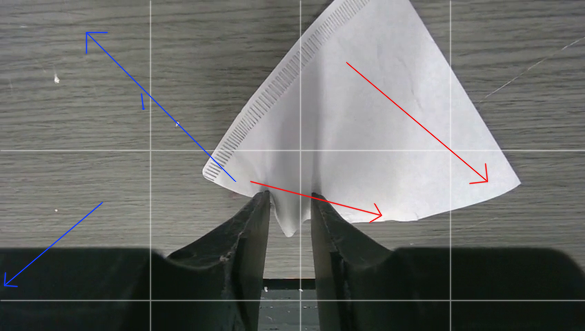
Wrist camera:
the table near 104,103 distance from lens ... 0.126 m
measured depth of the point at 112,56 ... 0.115 m
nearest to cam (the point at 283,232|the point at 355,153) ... the point at 355,153
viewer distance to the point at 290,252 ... 0.174 m
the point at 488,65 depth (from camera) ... 0.113 m
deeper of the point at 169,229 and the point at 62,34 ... the point at 169,229
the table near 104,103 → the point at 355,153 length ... 0.110 m
